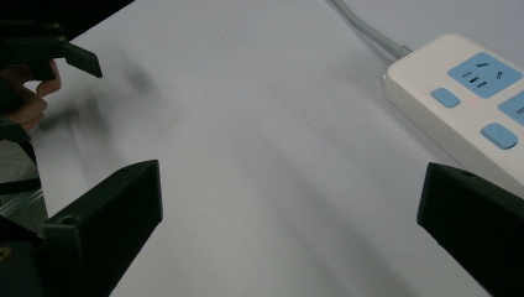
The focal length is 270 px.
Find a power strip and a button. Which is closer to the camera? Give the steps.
Power strip: pixel (454, 86), depth ≈ 19.8 cm
Button: pixel (496, 133), depth ≈ 17.2 cm
Comparison: 17.2 < 19.8
Closer: button
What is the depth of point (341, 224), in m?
0.20
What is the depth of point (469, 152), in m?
0.18
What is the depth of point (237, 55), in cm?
32.4
